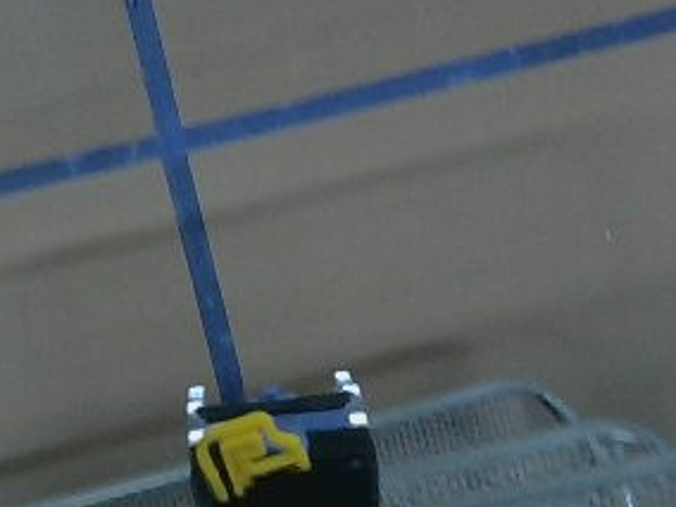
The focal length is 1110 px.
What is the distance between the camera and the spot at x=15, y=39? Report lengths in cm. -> 40.7 centimetres
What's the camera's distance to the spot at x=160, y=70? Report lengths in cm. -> 41.6 centimetres
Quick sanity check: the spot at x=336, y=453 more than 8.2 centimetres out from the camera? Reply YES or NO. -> YES
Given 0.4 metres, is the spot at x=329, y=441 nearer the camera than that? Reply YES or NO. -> YES
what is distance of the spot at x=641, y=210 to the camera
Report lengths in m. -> 0.452 metres
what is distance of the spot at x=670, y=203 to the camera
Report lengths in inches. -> 17.8 inches
